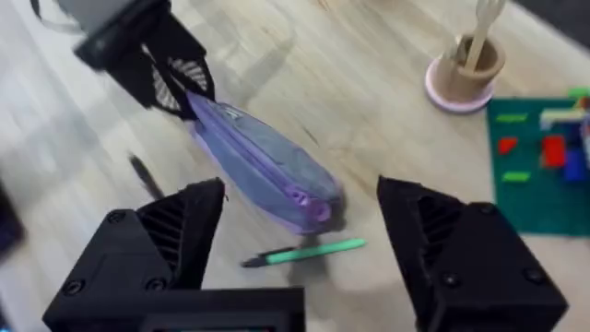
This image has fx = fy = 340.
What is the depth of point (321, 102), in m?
0.441
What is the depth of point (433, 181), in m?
0.389
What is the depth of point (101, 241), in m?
0.125
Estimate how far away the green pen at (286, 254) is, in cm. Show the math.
True size: about 14.6 cm
Opposite edges: (241, 263), (364, 240)
Size in the image = sqrt((364 - 241)^2 + (263 - 240)^2) = 125 px
Distance = focal length * true size / size in the image = 340 * 14.6 / 125 = 39.7 cm
